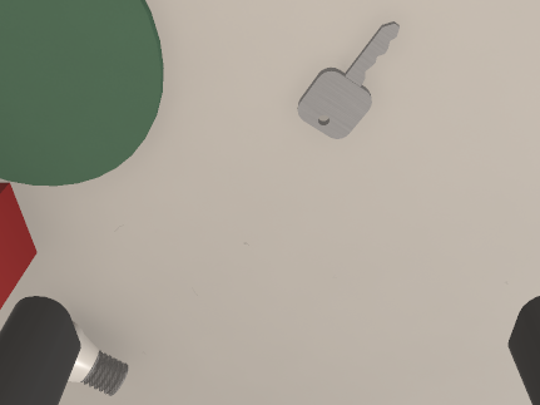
Prompt: Could you work out the distance between point (232, 297) and the coaster at (19, 42)? In centimetres, please. Return JSON.
Response: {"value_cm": 13.3}

Prompt: Could you work out the distance between the key at (345, 89) and point (445, 218)? In centimetres, please. Return JSON.
Response: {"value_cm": 7.1}

Prompt: Could you work out the distance between point (70, 404) and point (236, 42)? In centimetres, please. Return JSON.
Response: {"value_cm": 23.5}

Prompt: Could you work out the distance between point (407, 327) and point (511, 183)? In centimetres, please. Return JSON.
Response: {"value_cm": 8.7}

